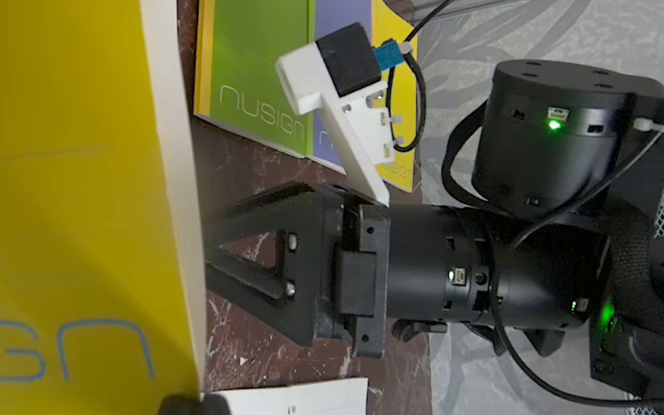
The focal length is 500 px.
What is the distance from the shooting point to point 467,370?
0.834m

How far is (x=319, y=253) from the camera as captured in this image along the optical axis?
0.245 meters

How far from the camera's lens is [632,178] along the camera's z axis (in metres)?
0.256

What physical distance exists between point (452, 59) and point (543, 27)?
123mm

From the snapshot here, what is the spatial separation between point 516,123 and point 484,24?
64.4 cm

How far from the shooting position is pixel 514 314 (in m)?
0.285

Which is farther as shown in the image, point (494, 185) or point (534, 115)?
point (494, 185)

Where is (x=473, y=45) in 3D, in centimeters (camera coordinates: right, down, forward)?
(20.9, -24.1, 84.7)

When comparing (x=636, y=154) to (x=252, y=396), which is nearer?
(x=636, y=154)

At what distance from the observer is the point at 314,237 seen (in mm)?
244

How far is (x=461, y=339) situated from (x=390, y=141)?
1.975 ft

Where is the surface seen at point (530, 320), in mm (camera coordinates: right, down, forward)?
(90, 49, 289)

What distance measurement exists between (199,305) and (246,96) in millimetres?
265

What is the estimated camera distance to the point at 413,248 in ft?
0.886

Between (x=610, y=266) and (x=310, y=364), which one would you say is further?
(x=310, y=364)

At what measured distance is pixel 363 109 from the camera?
277 mm

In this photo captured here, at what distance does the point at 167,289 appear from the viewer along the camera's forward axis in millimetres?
92

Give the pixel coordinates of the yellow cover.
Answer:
[18, 80]
